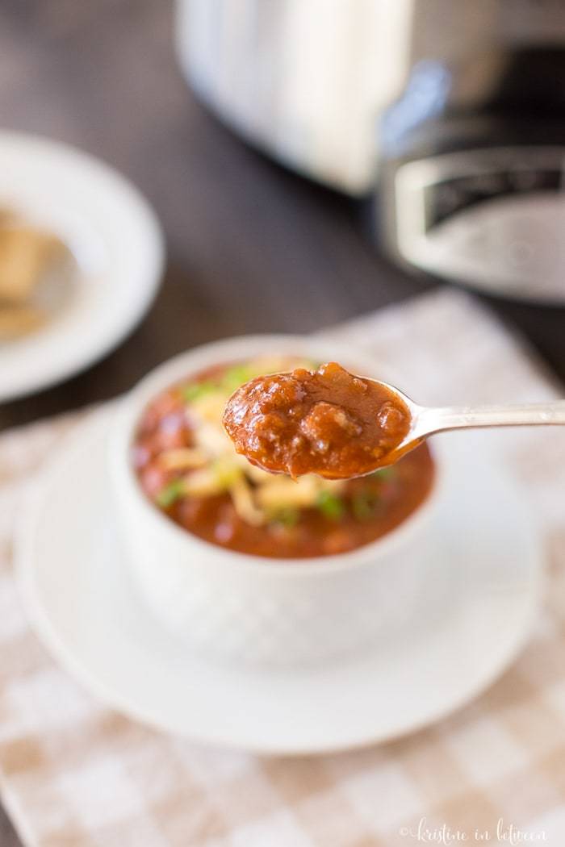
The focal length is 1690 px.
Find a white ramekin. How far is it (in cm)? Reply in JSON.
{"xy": [261, 585], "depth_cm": 55.0}
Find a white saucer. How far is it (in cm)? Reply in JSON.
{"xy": [279, 698], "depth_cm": 55.7}
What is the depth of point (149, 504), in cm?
56.9
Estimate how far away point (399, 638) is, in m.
0.579
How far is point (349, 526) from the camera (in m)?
0.568
